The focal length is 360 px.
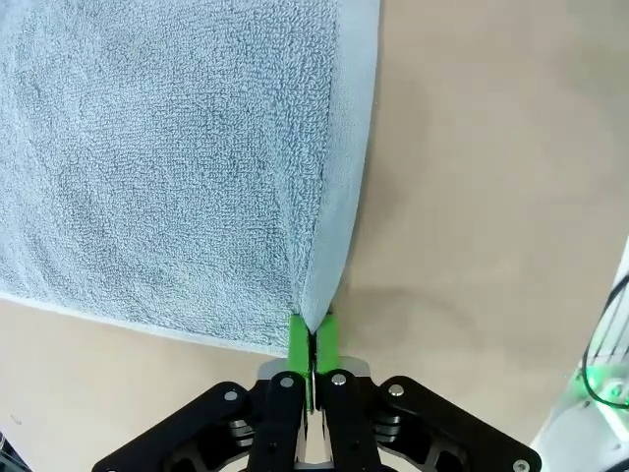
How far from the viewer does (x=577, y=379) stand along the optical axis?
0.312 metres

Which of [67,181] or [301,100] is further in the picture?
[67,181]

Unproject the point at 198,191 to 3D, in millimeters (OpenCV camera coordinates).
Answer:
(-46, -21, 139)

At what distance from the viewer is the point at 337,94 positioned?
0.119 m

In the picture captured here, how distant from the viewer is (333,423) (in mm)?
85

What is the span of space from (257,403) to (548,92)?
0.496 ft

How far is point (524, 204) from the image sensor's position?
12.5cm

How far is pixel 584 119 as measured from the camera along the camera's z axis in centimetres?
10.8

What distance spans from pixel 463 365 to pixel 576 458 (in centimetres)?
32.1

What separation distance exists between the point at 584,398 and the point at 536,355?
0.303 metres

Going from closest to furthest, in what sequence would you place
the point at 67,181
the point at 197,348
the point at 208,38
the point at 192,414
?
1. the point at 192,414
2. the point at 208,38
3. the point at 67,181
4. the point at 197,348

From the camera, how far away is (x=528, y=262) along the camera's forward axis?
0.135 metres

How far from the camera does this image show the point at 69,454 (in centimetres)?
26.8

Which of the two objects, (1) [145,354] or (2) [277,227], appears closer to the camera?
(2) [277,227]

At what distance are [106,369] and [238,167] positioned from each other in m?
0.161

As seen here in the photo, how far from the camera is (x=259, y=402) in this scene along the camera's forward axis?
0.099 m

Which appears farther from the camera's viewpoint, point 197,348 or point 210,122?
point 197,348

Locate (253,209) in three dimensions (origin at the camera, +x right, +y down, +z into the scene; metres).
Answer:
(-0.023, -0.013, 0.139)

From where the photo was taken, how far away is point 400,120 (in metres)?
0.120

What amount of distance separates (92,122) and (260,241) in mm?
94

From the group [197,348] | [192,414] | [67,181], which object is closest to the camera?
[192,414]

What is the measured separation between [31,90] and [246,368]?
182 mm

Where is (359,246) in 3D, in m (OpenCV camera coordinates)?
(0.019, 0.001, 0.141)
